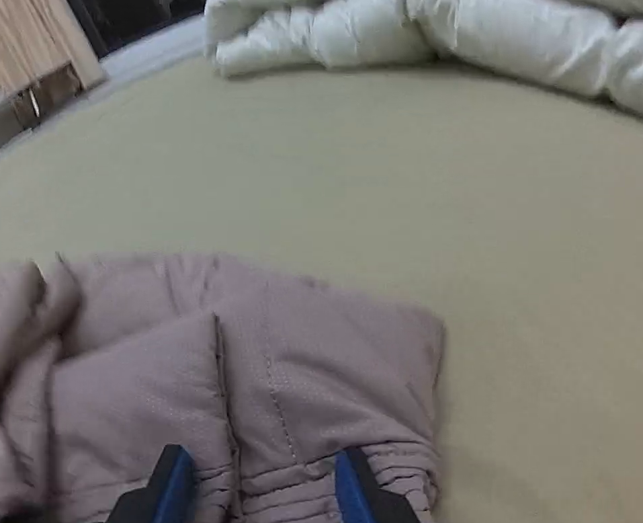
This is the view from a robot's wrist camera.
- How far away from the viewer does the spot at pixel <409, 78> sit? In cm, please.
- 48.5 centimeters
- How far away from the viewer does the jacket at <314, 370> sit? In cm, please.
- 12.3 centimeters
- How far away from the viewer does the spot at pixel <126, 344> sit? In cm, please.
- 13.0 centimeters
- How far away from the viewer does the spot at pixel <403, 398> sit? In cm, please.
- 12.2 centimeters
- How far away from the viewer does the spot at pixel <203, 426> sit? In cm, please.
- 10.7 centimeters
- How far away from the viewer does the spot at pixel <388, 399> sit? In cm, please.
- 12.0 centimeters
- Of the spot at pixel <136, 220> and the spot at pixel <306, 339>, which lies nearer to the camera?
- the spot at pixel <306, 339>
- dist the jacket at <314, 370> to the spot at pixel <403, 398>? In cm, please.
- 2.9 centimeters
